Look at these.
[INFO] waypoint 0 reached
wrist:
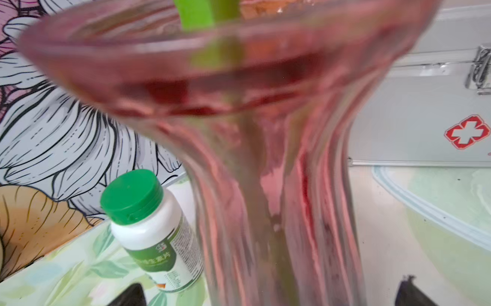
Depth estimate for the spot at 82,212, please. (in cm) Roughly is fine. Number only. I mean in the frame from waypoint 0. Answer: 37
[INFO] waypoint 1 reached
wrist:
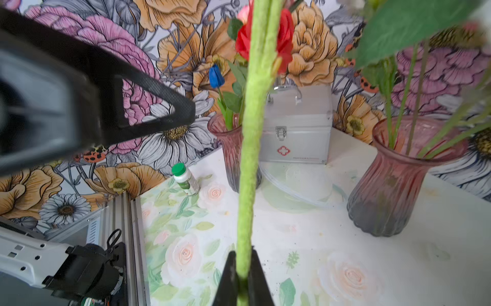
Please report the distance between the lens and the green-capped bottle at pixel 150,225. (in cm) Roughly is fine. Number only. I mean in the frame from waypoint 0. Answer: 19
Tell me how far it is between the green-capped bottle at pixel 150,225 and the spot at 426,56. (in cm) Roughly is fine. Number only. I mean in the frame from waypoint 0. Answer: 26
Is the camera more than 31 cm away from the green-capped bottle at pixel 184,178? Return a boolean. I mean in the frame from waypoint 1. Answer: true
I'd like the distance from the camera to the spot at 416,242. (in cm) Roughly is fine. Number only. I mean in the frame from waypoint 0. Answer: 22
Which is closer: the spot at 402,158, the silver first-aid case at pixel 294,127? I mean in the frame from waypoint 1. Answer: spot at 402,158
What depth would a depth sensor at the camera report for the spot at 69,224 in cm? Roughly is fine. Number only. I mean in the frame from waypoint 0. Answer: 37
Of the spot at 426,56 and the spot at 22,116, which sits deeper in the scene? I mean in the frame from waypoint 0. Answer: spot at 22,116
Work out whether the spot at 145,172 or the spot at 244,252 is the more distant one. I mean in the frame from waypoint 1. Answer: spot at 145,172
